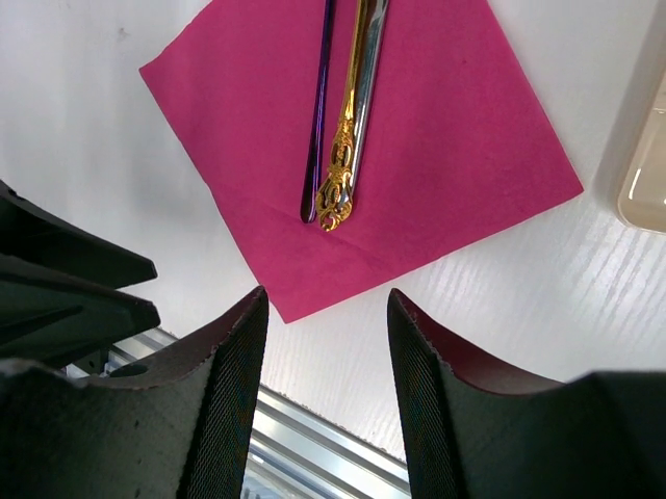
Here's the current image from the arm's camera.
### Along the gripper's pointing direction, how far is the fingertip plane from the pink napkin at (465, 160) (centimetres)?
The forward offset of the pink napkin at (465, 160) from the gripper's fingertips along the gripper's pointing direction is 8.9 centimetres.

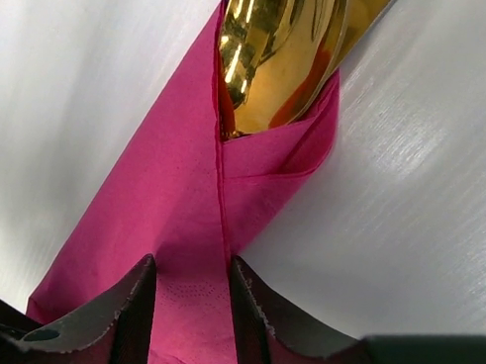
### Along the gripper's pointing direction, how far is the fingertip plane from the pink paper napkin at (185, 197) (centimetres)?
The forward offset of the pink paper napkin at (185, 197) from the gripper's fingertips along the gripper's pointing direction is 1.3 centimetres.

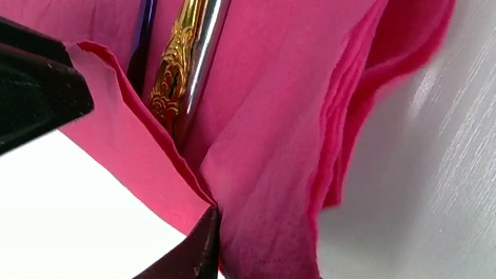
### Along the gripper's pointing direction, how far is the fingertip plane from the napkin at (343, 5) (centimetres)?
The forward offset of the napkin at (343, 5) from the gripper's fingertips along the gripper's pointing direction is 2.8 centimetres.

